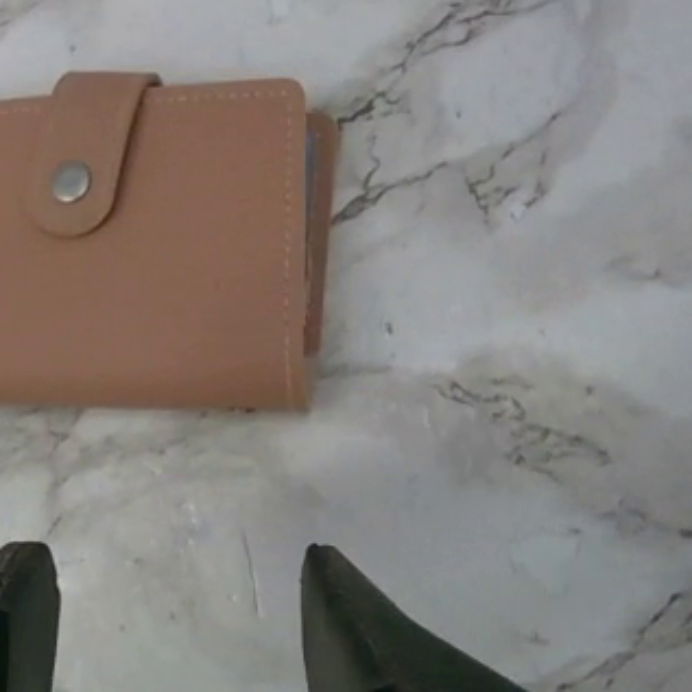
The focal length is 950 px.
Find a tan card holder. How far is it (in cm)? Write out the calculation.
Pixel: (103, 225)
Endpoints: (100, 404), (108, 73)
Size in the image = √((108 − 100)² + (404 − 73)²) = 331 px
Physical size ≈ 7.7 cm
Depth = focal length × physical size ÷ size in the image = 950 × 7.7 ÷ 331 = 22.1 cm
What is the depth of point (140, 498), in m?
0.235
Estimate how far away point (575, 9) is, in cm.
21.9
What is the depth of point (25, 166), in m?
0.221
